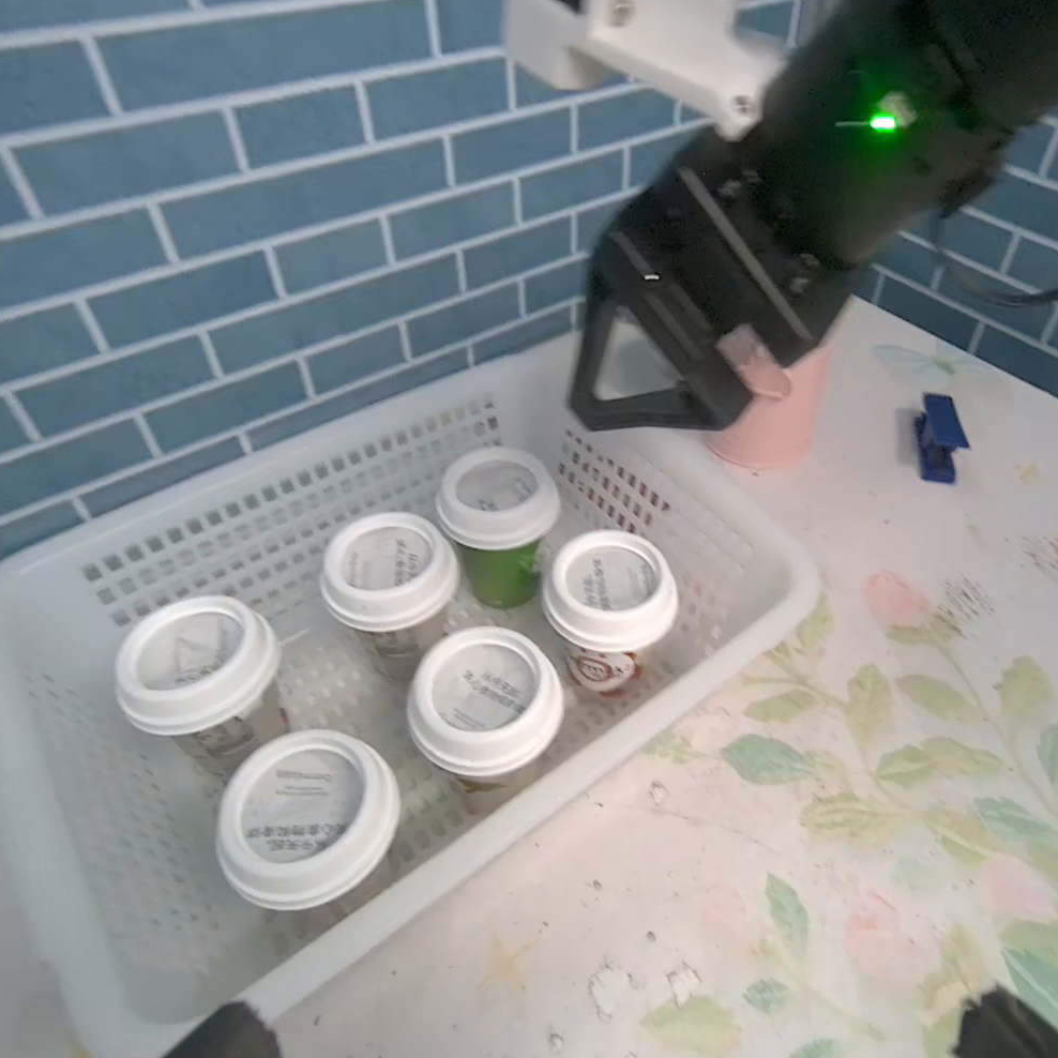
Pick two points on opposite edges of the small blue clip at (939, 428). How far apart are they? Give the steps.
True size ≈ 7.9 cm
Edge pixels: (935, 393), (947, 484)
Size in pixels = √((947 − 935)² + (484 − 393)²) = 92 px
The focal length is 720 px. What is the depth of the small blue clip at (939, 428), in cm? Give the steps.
Distance from the camera = focal length × true size ÷ size in pixels = 720 × 7.9 ÷ 92 = 61.8 cm
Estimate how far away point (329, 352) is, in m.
0.594
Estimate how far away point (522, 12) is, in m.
0.214
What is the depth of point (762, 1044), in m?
0.324
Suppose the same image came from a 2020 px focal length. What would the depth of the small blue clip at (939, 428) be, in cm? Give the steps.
Distance from the camera = focal length × true size ÷ size in pixels = 2020 × 7.9 ÷ 92 = 173.5 cm
